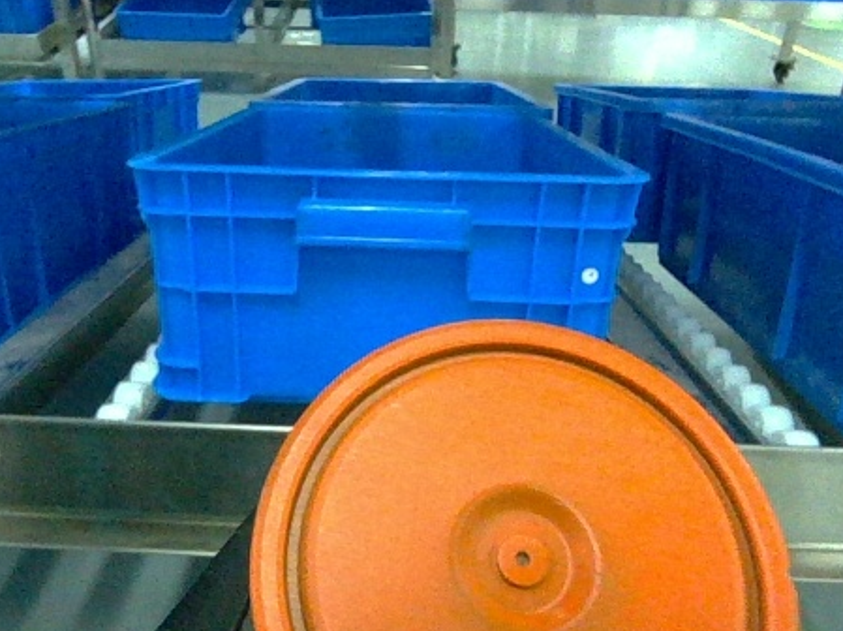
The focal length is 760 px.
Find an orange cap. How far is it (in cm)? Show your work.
Location: (522, 575)
Edge pixels: (254, 549), (785, 549)
Size in pixels = 785 − 254 = 531 px
Physical size ≈ 4.7 cm
Depth = focal length × physical size / size in pixels = 760 × 4.7 / 531 = 6.7 cm
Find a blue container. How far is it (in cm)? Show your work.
Location: (376, 228)
Edge pixels: (155, 255), (622, 241)
Size in pixels = √((622 − 155)² + (255 − 241)²) = 467 px
Physical size ≈ 28.8 cm
Depth = focal length × physical size / size in pixels = 760 × 28.8 / 467 = 46.9 cm
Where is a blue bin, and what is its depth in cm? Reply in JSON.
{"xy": [817, 256], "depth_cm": 53.0}
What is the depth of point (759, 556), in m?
0.066
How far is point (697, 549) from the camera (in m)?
0.067
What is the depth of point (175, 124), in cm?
113.9
